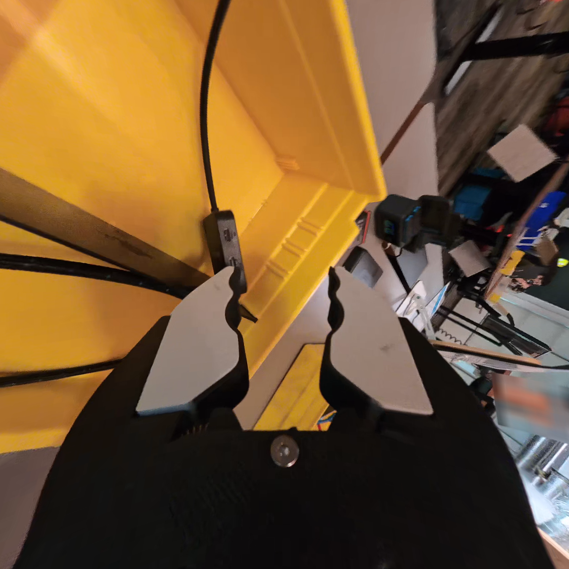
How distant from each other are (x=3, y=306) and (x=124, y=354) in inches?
3.61

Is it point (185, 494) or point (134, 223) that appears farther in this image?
point (134, 223)

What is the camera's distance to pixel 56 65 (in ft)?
0.394

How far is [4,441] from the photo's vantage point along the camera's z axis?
5.72 inches

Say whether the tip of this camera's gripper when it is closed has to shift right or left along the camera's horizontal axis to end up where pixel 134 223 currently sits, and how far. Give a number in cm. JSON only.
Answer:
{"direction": "left", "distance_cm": 11.0}

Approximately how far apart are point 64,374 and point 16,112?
177 mm

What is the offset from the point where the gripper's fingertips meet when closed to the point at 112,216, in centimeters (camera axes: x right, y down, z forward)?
(-11.9, -3.9, 2.1)

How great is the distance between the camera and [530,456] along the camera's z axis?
448.2 centimetres

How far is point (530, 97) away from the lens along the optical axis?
261.7 cm

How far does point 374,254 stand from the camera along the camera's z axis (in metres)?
0.472

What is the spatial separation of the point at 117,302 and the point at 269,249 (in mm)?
133

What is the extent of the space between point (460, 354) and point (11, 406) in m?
0.823

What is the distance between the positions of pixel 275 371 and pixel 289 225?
316mm

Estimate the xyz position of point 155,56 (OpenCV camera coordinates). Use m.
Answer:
(-0.076, -0.134, 0.140)

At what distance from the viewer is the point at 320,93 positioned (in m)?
0.133

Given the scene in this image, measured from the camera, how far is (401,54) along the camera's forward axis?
0.853 feet

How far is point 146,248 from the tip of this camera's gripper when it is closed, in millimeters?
104

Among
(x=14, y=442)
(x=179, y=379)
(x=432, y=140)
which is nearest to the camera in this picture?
(x=179, y=379)

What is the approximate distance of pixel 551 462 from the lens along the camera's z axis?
13.148ft

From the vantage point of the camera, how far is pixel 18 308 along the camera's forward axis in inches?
6.18

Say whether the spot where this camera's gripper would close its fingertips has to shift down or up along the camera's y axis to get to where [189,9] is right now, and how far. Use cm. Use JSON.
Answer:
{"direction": "up", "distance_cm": 14.7}

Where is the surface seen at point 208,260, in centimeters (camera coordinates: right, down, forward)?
(-7.3, -2.3, 23.0)

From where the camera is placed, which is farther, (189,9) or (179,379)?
(189,9)

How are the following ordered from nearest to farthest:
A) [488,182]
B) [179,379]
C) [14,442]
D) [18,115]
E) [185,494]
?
[185,494], [179,379], [18,115], [14,442], [488,182]

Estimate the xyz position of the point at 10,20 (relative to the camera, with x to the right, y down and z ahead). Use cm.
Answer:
(-12.2, -11.8, 10.7)

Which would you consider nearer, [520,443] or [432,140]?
[432,140]

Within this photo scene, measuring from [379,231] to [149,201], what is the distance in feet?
1.192
